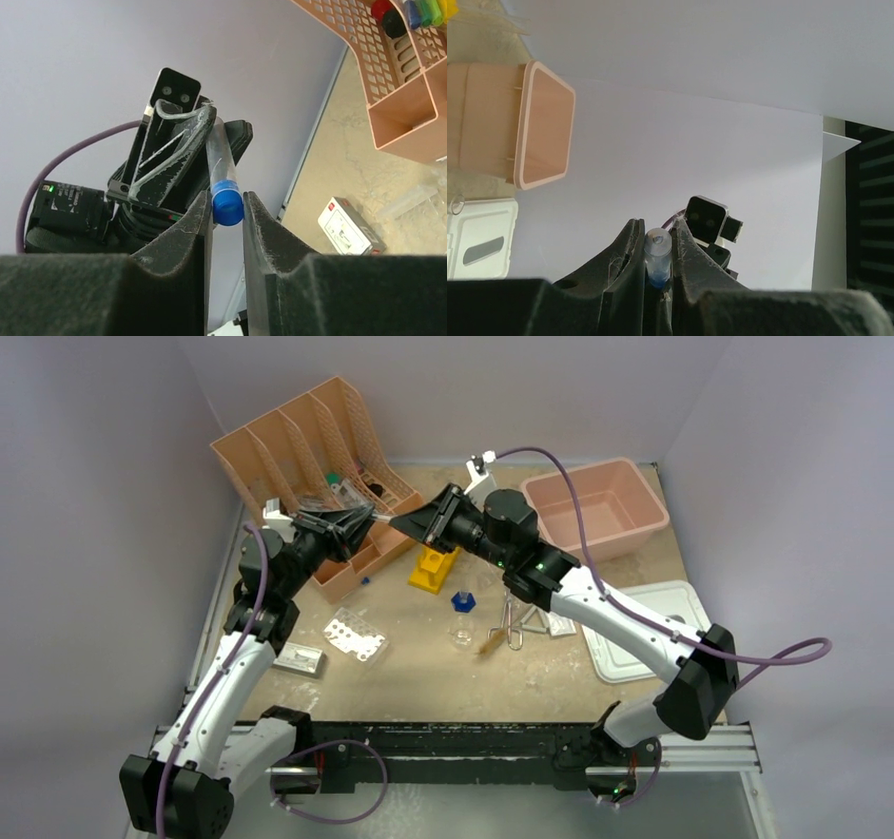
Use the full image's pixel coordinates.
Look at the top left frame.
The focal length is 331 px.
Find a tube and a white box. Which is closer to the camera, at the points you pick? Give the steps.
Tube: pixel (222, 162), depth ≈ 15.7 cm
White box: pixel (350, 227), depth ≈ 49.2 cm
Depths: 15.7 < 49.2
Closer to the camera: tube
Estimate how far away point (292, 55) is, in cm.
66.5
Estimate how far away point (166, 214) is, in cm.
22.8
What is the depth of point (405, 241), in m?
0.443
